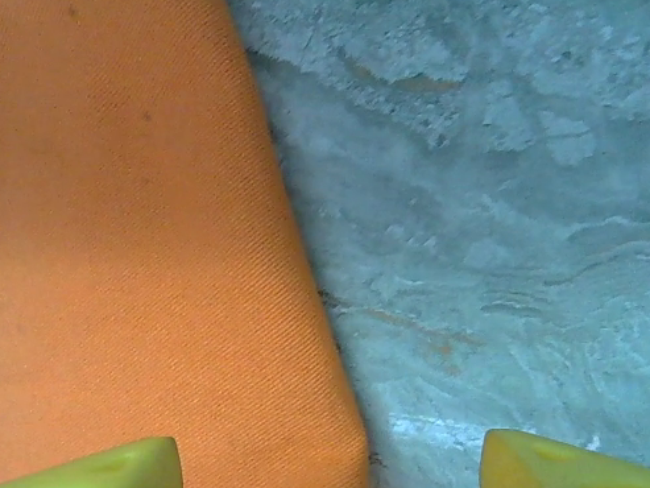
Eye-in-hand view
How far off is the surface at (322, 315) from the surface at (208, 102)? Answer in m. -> 0.076
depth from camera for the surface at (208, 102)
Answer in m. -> 0.163
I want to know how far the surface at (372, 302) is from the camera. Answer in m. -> 0.167
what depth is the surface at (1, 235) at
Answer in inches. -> 7.6
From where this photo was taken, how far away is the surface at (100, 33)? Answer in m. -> 0.169
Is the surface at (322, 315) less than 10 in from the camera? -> yep
